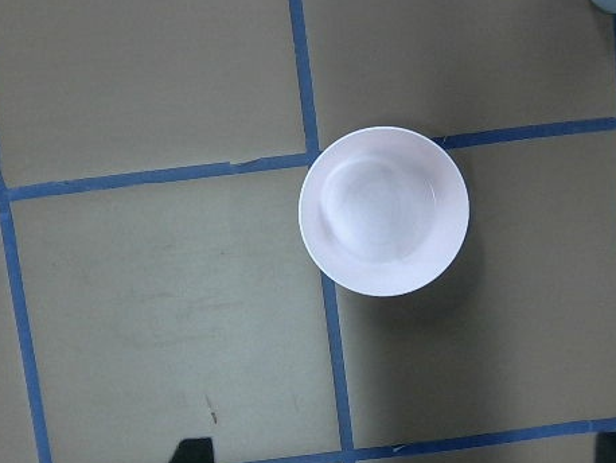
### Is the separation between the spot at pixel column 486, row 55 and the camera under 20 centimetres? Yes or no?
No.

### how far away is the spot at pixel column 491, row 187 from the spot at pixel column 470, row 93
7.4 centimetres.

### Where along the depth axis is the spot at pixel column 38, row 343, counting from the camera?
50.6 centimetres.

